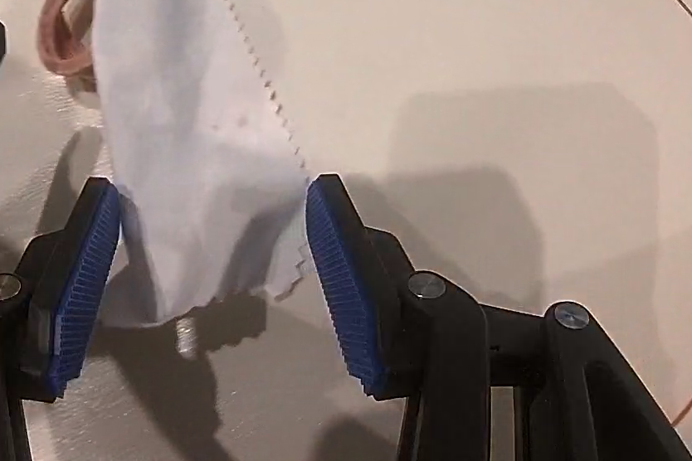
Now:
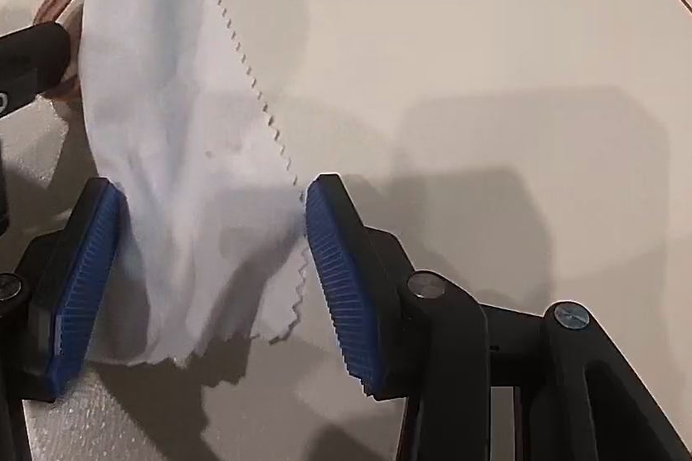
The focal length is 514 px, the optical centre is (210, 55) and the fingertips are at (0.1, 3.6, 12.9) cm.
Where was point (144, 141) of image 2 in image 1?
[155, 118]
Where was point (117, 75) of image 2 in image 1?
[129, 56]
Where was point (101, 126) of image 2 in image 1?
[115, 103]
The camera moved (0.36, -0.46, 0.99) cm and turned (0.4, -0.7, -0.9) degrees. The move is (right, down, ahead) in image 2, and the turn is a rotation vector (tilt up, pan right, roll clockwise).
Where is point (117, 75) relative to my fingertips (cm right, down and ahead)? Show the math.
Match in image 1: (129, 56)
Lens distortion: small
Without the rotation = (129, 56) rotated by (-0.4, 0.7, 0.9) degrees = (135, 58)
Parallax in x = 135 - 117 = 18 px
Pixels from centre = 135 - 210 = -75 px
Depth = (focal length * move right - pixels from centre * move ahead) / parallax = (514 * 0.36 - (-75) * 0.99) / 18 = (185.04 - (-74.25)) / 18 = 259.29 / 18 = 14.4 cm
Right of the camera = (x - centre x) * depth / focal length = (117 - 210) * 14.4 / 514 = -2.6 cm
Down from the camera = (y - centre y) * depth / focal length = (75 - 55) * 14.4 / 514 = 0.6 cm
From the fingertips = (right, down, depth) - fingertips = (-2.6, 0.6, 14.4) - (0.1, 3.6, 12.9) = (-2.7, -3.0, 1.5) cm
If I closed now, would that point be between the fingertips? no
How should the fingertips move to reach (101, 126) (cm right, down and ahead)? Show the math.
Match in image 1: (115, 103)
Lens distortion: small
Without the rotation = (115, 103) rotated by (-0.4, 0.7, 0.9) degrees = (121, 105)
Parallax in y = 105 - 126 = -21 px
Pixels from centre = 105 - 55 = 50 px
Depth = (focal length * move down - pixels from centre * move ahead) / parallax = (514 * (-0.46) - 50 * 0.99) / (-21) = (-236.44 - 49.5) / (-21) = -285.94 / (-21) = 13.6 cm
Right of the camera = (x - centre x) * depth / focal length = (101 - 210) * 13.6 / 514 = -2.9 cm
Down from the camera = (y - centre y) * depth / focal length = (126 - 55) * 13.6 / 514 = 1.9 cm
From the fingertips = (right, down, depth) - fingertips = (-2.9, 1.9, 13.6) - (0.1, 3.6, 12.9) = (-3.0, -1.7, 0.7) cm
If I closed now, would that point be between the fingertips? maybe
